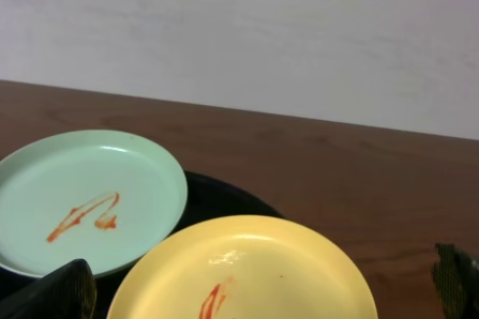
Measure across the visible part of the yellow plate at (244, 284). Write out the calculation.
Physical size ≈ 18.4 cm
Edge pixels: (122, 282), (365, 282)
Size in the image = 365 − 122 = 243 px
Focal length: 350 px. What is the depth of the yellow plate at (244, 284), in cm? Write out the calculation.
Distance from the camera = focal length × physical size / size in the image = 350 × 18.4 / 243 = 26.5 cm
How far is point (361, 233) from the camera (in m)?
0.37
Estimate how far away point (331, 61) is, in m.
0.57
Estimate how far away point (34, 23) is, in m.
0.55
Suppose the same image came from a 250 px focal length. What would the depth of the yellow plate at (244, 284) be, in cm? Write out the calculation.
Distance from the camera = focal length × physical size / size in the image = 250 × 18.4 / 243 = 18.9 cm
